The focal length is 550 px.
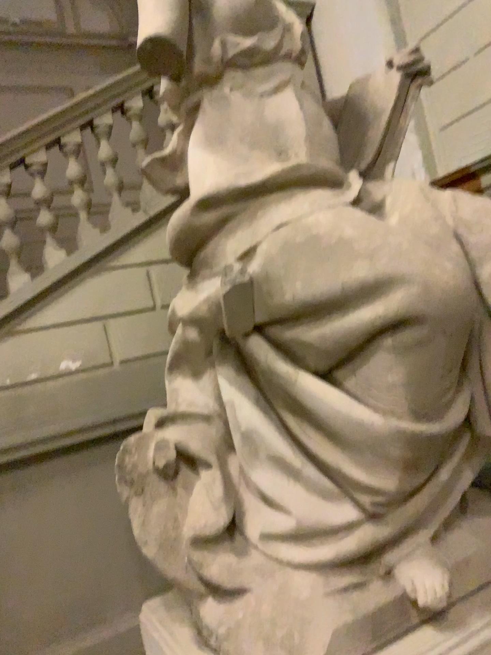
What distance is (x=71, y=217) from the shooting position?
3.40 metres

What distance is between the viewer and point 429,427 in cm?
165

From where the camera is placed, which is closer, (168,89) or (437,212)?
(437,212)

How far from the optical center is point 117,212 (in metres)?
3.48

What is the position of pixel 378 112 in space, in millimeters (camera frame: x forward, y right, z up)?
(2289, 563, 872)

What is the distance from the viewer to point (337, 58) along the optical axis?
417cm

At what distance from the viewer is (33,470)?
2844 millimetres

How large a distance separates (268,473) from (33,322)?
1.93 meters

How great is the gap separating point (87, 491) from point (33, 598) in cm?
55

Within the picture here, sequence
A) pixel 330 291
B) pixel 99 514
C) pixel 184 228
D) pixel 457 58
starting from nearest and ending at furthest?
pixel 330 291 → pixel 184 228 → pixel 99 514 → pixel 457 58

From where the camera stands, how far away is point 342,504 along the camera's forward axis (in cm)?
184

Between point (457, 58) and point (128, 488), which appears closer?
point (128, 488)

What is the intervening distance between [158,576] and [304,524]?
121 cm

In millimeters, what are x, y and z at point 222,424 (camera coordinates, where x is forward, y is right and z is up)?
(2014, -80, -385)

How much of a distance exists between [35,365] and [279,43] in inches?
85.7

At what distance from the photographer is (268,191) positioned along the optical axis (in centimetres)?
180

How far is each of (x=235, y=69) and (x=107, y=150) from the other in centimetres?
193

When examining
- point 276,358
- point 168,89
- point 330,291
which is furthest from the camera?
point 168,89

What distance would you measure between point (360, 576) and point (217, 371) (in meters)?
0.87

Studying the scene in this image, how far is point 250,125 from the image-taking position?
6.34 ft

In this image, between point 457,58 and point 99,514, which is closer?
point 99,514

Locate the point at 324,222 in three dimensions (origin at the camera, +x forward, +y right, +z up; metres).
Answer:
(1.69, 0.25, 0.30)

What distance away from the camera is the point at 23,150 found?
3.30 meters
